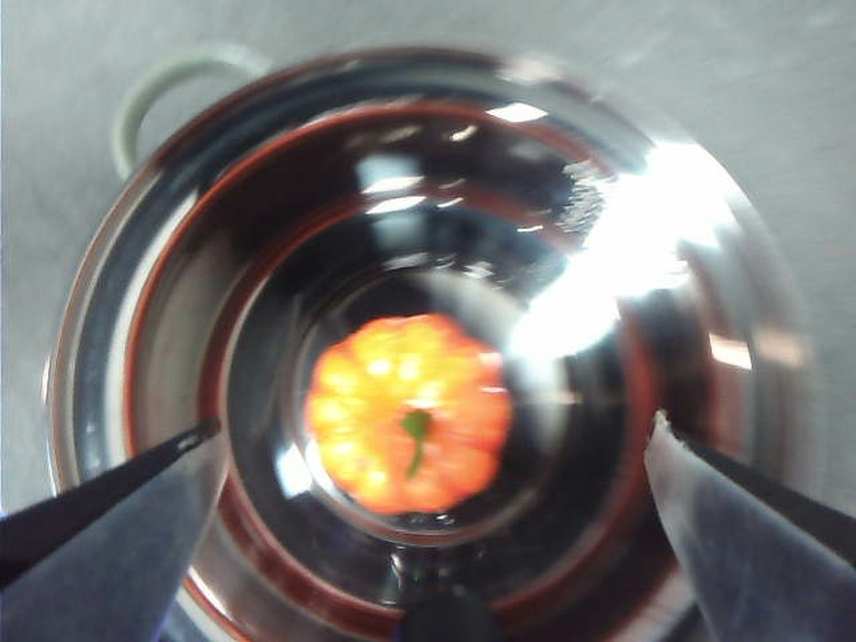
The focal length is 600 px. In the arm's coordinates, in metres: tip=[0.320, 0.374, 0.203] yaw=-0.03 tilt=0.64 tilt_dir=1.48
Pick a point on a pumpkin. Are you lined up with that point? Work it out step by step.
Pumpkin: at (408, 413)
Where the gripper would land if lowered straight down: (425, 452)
Offset right in the picture ≈ -0.006 m
Offset up in the picture ≈ 0.014 m
Picture right, in the arm's axes = (cos(yaw), sin(yaw)) = (cos(-0.03), sin(-0.03)) = (1.000, -0.030)
Picture up, in the arm's axes = (-sin(yaw), cos(yaw)) = (0.030, 1.000)
Move = offset right × picture right + offset up × picture up = -0.006 × (1.000, -0.030) + 0.014 × (0.030, 1.000) = (-0.006, 0.014) m
Goal = tip + move = (0.320, 0.374) + (-0.006, 0.014) = (0.314, 0.388) m
Distance to move = √((-0.006)² + 0.014²) = 0.015 m
Lined up (within 0.02 m)? 0.015 < 0.02, so yes
